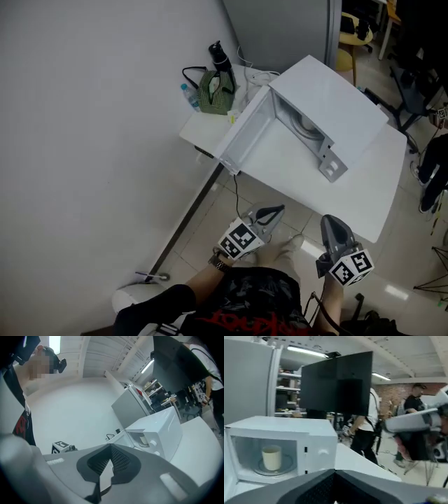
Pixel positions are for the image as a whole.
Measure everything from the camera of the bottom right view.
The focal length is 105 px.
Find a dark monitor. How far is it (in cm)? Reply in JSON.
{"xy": [338, 385], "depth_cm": 128.9}
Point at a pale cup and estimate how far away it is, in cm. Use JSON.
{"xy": [271, 456], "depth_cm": 37.5}
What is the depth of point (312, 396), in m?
1.570
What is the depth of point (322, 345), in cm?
300.4
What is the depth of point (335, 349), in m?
3.239
